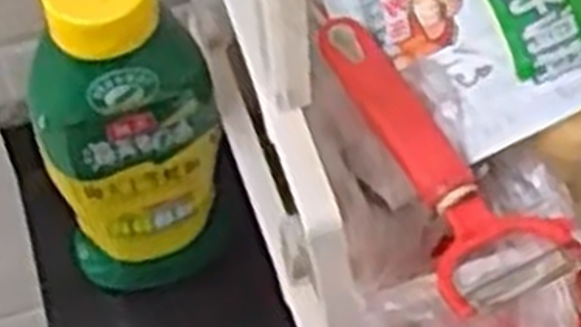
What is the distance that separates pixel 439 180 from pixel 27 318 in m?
0.533

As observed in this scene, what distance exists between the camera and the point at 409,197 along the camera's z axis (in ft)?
1.837

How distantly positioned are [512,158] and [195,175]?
8.44 inches

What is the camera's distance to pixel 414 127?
568 mm

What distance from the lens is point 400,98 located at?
0.576m

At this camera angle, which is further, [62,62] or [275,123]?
[62,62]

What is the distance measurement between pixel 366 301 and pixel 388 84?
0.127m

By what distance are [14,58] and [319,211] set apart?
0.326 meters

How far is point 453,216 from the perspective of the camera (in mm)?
534

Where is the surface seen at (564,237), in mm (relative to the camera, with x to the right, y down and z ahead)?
(116, 32, 526)

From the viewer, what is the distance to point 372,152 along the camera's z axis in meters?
0.562

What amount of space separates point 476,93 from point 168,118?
16.9cm

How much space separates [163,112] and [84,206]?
0.087 metres

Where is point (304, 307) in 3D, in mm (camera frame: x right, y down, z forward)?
(7, 72, 623)

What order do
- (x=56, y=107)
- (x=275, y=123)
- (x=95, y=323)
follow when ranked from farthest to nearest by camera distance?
(x=95, y=323), (x=56, y=107), (x=275, y=123)

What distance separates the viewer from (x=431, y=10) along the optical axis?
582mm

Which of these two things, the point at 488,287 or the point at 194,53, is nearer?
the point at 488,287

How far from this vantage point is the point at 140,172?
2.226 ft

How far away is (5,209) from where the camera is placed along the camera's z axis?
877mm

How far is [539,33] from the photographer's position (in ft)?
1.808

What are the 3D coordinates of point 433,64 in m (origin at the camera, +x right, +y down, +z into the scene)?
(0.066, -0.046, 0.573)

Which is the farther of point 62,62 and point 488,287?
point 62,62

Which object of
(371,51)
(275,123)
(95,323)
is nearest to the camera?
(275,123)
